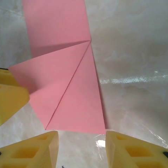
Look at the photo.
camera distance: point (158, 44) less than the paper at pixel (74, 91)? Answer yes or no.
Yes

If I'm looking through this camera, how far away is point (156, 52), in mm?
About 99 mm from the camera.

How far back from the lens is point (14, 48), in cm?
Somewhere near 21.9 cm.

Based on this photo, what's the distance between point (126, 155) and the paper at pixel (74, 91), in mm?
approx 96 mm

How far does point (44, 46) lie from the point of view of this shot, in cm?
Depth: 17.4 cm.

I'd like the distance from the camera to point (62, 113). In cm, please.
Close to 16.4 cm.

